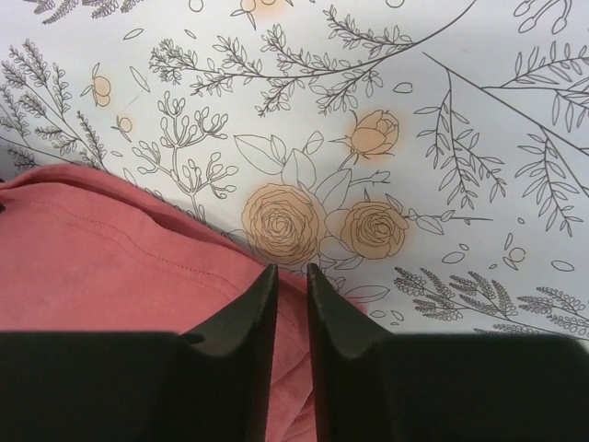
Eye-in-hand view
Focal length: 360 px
### How far away from the viewer does the point at column 439, row 133 sit, in m?
From the lens, the point at column 439, row 133 is about 0.137 m away.

### Is the gap between the camera and the point at column 490, row 69 smaller than 0.06 m?
no

### Identify the one closer to the camera: the point at column 445, row 304 or the point at column 332, row 428.
Of the point at column 445, row 304 and the point at column 332, row 428, the shallower in depth is the point at column 332, row 428.

### Of the two, the point at column 65, row 206 and the point at column 347, row 220, which one is farther back?
Looking at the point at column 65, row 206 and the point at column 347, row 220, the one further back is the point at column 65, row 206.

### Quick check: how far is the point at column 332, row 428 from the point at column 347, row 220, in m?
The Euclidean distance from the point at column 332, row 428 to the point at column 347, row 220 measures 0.099 m.

### How far back from the lens is the point at column 12, row 261, in m?
The distance from the camera to the point at column 12, row 261 is 0.202 m.

